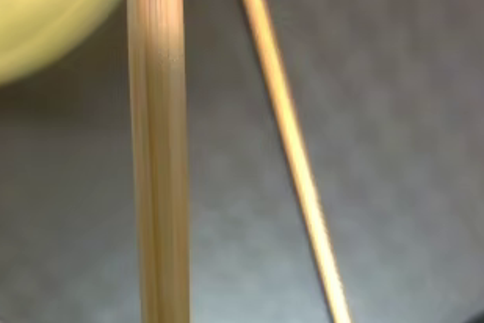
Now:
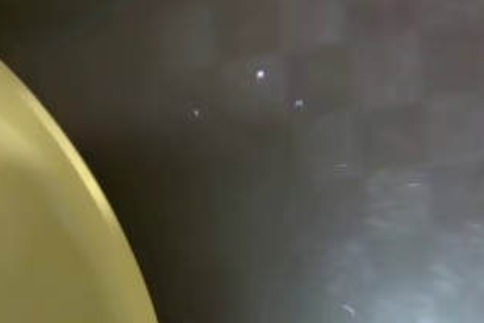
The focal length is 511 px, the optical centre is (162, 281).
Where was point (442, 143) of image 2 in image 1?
out of view
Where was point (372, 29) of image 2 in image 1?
out of view
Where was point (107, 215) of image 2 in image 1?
out of view
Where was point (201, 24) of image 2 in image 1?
out of view
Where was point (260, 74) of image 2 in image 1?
out of view
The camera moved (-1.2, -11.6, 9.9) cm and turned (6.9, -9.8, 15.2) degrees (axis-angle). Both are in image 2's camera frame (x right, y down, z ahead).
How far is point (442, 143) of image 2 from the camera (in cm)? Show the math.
Same point in image 1: out of view, so can't triangulate
Depth ~ 9.8 cm
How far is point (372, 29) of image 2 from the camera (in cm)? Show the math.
Same point in image 1: out of view, so can't triangulate
Depth ~ 9.6 cm
